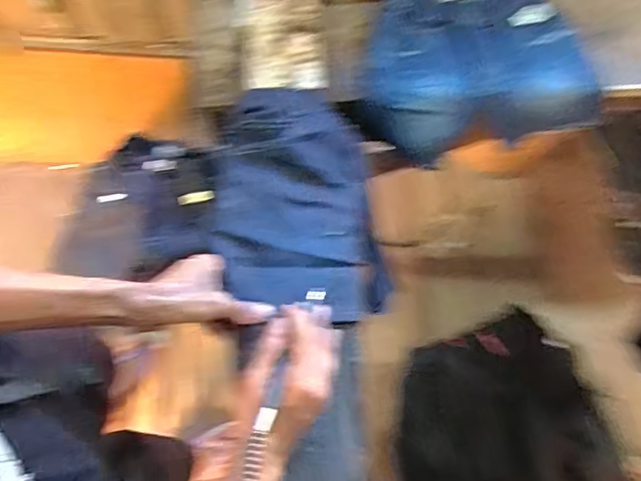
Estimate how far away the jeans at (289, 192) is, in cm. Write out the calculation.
Endpoints: (290, 88), (290, 303)
Actual span ≈ 27.2 cm
Span in the image = 303 − 88 = 215 px
Focal length ≈ 540 px
Depth = focal length × actual span ÷ span in the image = 540 × 27.2 ÷ 215 = 68.3 cm
